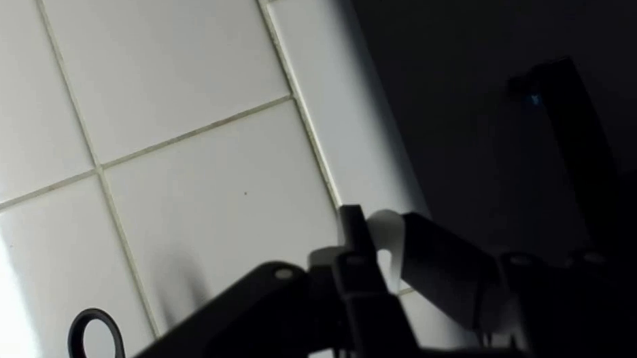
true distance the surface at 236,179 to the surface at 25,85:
11.9 centimeters
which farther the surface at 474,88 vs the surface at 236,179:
the surface at 474,88
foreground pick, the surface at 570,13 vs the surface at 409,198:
the surface at 409,198
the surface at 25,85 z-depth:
24.8 centimeters
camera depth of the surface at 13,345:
24.3 centimeters
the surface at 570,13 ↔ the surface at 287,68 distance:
109.5 centimeters
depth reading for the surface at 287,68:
24.5 centimeters
